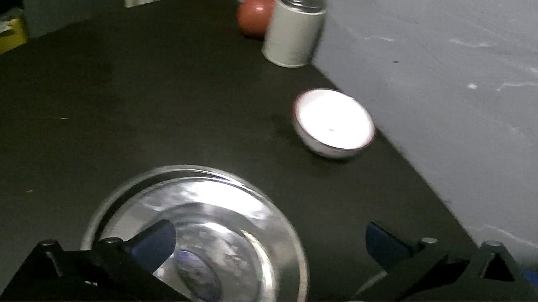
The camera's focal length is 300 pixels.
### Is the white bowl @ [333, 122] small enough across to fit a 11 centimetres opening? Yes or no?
Yes.

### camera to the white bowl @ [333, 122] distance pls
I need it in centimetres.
33.9

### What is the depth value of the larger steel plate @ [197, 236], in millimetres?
238

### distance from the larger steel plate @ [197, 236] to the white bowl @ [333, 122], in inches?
7.8

